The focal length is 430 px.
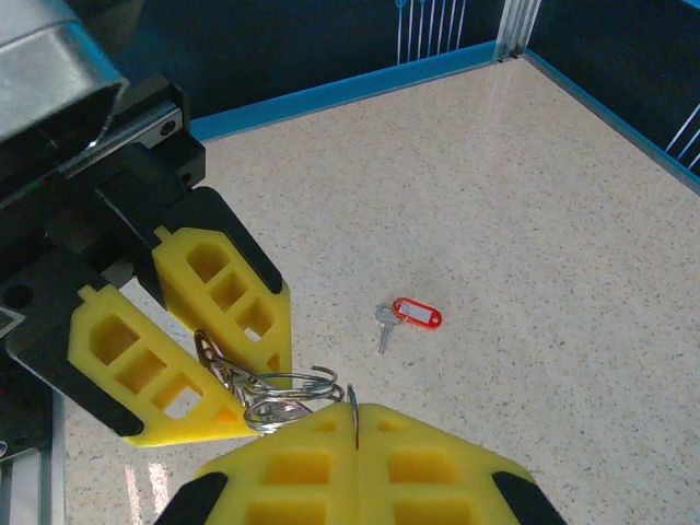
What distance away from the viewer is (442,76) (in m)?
0.661

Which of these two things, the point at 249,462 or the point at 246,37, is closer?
the point at 249,462

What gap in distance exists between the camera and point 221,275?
0.420 ft

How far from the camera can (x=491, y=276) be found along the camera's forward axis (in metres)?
0.439

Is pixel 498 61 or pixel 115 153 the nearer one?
pixel 115 153

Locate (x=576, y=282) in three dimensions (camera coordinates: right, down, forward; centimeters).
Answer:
(22.8, 1.6, 43.1)

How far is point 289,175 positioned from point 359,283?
186mm

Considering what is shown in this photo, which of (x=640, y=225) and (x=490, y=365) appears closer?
(x=490, y=365)

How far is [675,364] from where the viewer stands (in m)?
0.377

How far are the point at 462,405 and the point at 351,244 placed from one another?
0.200 meters

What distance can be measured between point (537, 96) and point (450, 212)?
0.909 feet

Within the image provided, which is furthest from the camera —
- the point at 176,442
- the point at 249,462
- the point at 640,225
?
the point at 640,225

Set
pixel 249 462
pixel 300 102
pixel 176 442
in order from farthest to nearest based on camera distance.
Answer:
pixel 300 102 > pixel 176 442 > pixel 249 462

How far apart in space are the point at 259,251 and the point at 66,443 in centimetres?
34.0

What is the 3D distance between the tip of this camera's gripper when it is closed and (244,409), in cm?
4.4

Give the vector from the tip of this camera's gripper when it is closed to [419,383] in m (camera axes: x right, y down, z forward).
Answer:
(0.058, 0.068, 0.283)

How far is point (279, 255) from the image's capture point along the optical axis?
463 mm

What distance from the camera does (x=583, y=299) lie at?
0.420 metres

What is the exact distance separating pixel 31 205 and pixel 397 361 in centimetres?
32.2

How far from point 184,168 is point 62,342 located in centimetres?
7.0

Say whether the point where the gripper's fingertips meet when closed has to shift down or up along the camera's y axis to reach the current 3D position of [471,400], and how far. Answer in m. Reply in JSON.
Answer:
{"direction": "down", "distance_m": 0.080}

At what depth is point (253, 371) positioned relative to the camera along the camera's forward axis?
5.08 inches

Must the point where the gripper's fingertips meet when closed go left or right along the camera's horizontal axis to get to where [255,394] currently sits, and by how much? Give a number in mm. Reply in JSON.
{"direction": "left", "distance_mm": 29}

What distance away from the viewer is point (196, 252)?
0.126 meters

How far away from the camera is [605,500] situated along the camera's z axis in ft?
1.043

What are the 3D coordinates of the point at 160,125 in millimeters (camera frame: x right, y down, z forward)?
(-61, -45, 135)

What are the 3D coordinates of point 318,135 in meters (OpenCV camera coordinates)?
(-0.045, -0.180, 0.583)
